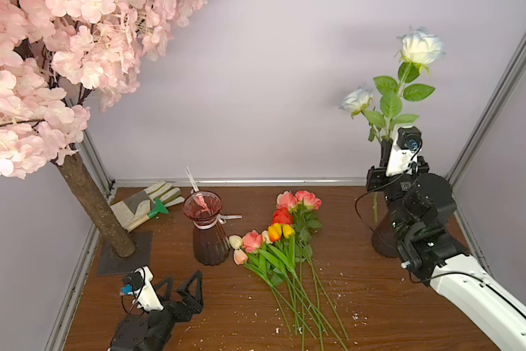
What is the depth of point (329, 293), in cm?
96.7
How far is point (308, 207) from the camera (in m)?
1.122
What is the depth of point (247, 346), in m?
0.883
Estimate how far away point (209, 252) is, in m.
0.979
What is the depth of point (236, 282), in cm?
99.4
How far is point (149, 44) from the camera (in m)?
0.549
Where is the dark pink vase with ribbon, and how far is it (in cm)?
(211, 245), 96.5 cm
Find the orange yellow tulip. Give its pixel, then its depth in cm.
(277, 232), 105.1 cm
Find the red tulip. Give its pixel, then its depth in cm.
(283, 215), 108.2 cm
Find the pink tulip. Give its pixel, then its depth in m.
(253, 240), 1.030 m
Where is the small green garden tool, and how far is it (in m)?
(159, 207), 1.128 m
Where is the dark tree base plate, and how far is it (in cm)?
(110, 264), 104.4 cm
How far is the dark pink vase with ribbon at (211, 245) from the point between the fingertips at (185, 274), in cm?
16.8
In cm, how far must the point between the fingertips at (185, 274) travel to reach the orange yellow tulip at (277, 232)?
33.8
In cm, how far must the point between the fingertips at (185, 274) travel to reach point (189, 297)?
10.0
